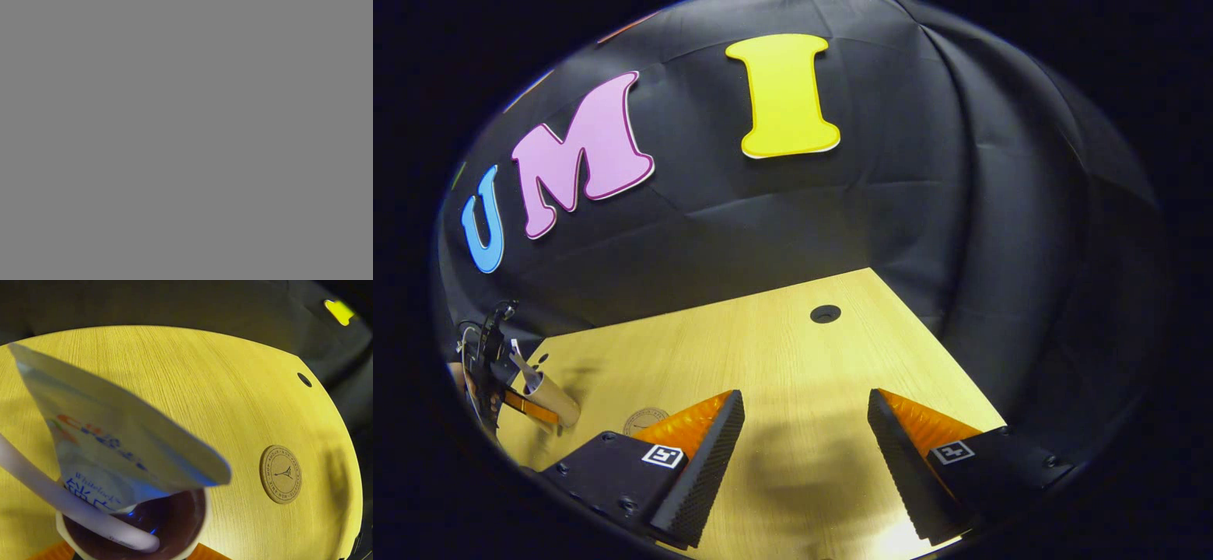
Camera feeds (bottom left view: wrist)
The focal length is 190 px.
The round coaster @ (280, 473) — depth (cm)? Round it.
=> 24 centimetres
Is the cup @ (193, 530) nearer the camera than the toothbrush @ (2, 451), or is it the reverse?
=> the toothbrush
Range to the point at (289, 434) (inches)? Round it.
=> 12 inches
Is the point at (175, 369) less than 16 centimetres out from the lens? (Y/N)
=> N
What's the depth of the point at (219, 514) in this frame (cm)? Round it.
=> 18 centimetres
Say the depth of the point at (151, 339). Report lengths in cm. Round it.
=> 31 centimetres
